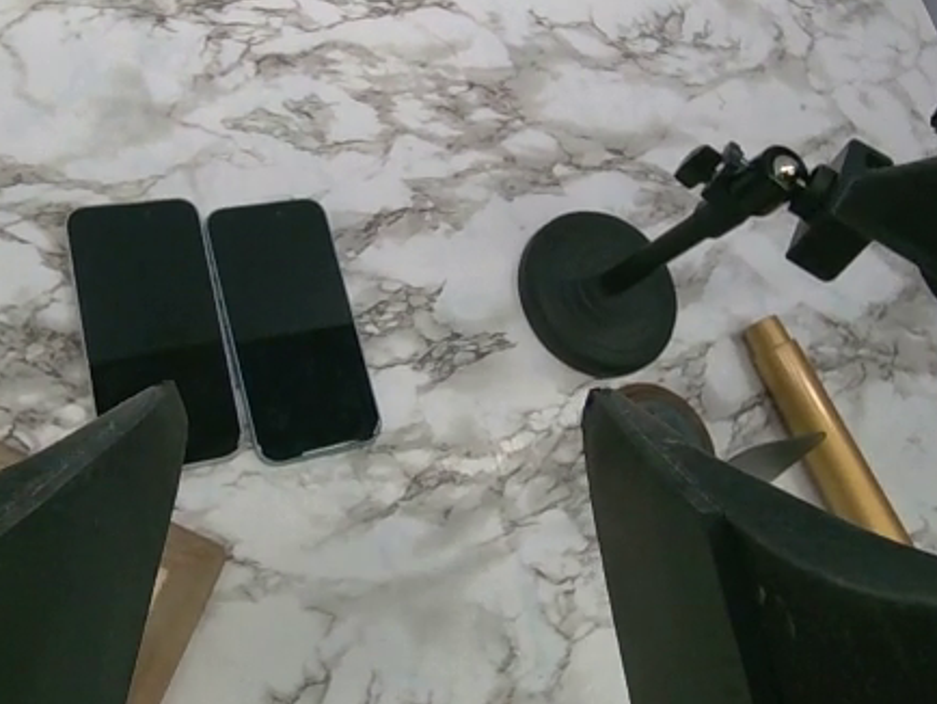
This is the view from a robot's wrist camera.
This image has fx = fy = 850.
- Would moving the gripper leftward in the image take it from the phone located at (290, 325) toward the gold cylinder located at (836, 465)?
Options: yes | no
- no
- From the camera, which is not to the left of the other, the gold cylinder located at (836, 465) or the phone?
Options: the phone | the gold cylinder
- the gold cylinder
